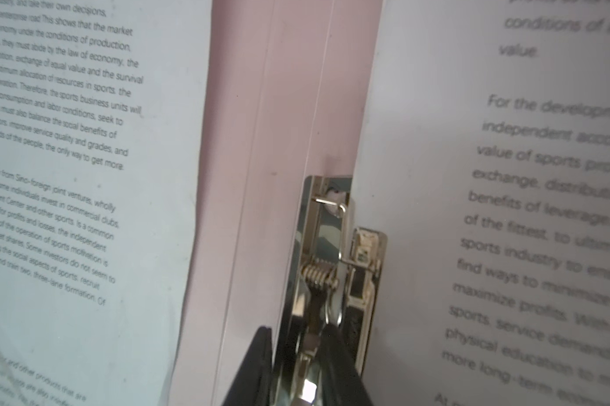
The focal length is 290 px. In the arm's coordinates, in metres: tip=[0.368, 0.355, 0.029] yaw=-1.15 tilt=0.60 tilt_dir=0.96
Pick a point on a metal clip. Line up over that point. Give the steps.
Metal clip: pixel (326, 243)
Spot straight below the gripper: (291, 342)
Gap right in the image ~ 0.011 m
Gap up in the image ~ 0.030 m
Image right, in the arm's axes = (cos(yaw), sin(yaw)) = (cos(-1.15), sin(-1.15)) = (0.408, -0.913)
Image up, in the arm's axes = (-sin(yaw), cos(yaw)) = (0.913, 0.408)
Move = gap right * image right + gap up * image up = 0.011 * (0.408, -0.913) + 0.030 * (0.913, 0.408) = (0.032, 0.002) m
Target = tip + move = (0.368, 0.355) + (0.032, 0.002) = (0.400, 0.357) m
Length of the move = sqrt(0.032**2 + 0.002**2) = 0.032 m
Already lined up (within 0.02 m)? 0.032 >= 0.02, so no
